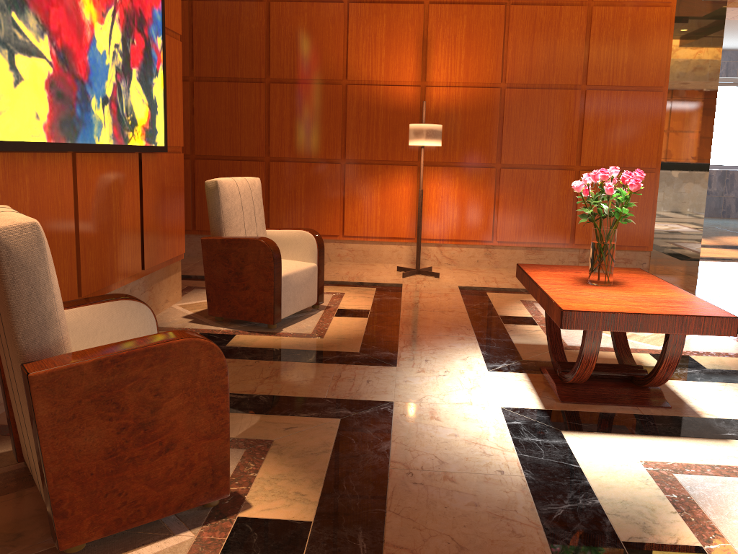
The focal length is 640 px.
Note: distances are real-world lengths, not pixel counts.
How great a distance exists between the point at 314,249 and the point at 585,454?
8.49 feet

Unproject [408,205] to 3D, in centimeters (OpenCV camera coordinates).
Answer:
(42, -47, 667)

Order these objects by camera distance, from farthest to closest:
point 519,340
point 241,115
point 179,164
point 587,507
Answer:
point 241,115
point 179,164
point 519,340
point 587,507

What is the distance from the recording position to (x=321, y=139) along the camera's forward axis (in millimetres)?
6627

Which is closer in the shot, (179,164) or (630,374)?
(630,374)

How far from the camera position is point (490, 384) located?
3.30m

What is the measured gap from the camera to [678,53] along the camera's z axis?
6.31 meters

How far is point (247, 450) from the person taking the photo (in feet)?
8.19

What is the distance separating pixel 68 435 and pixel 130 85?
2.50 meters

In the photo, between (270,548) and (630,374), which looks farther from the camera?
(630,374)

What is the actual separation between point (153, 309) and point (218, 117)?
9.44ft

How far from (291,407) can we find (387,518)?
3.21ft

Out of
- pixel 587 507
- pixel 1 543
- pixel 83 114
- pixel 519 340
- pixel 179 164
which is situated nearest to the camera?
pixel 1 543

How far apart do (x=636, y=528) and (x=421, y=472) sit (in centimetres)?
73

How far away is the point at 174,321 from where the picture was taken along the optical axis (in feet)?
14.2

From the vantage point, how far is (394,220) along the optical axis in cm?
670

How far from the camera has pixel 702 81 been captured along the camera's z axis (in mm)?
6333

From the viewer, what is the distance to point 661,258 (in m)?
6.62

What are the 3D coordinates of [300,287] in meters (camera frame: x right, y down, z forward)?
(-0.48, 0.25, 4.41)

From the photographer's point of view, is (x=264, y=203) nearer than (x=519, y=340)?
No

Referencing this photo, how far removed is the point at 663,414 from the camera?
2.97 metres

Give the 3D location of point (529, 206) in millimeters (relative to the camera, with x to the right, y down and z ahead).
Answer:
(1654, -461, 6589)

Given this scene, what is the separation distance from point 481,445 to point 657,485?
2.15 feet
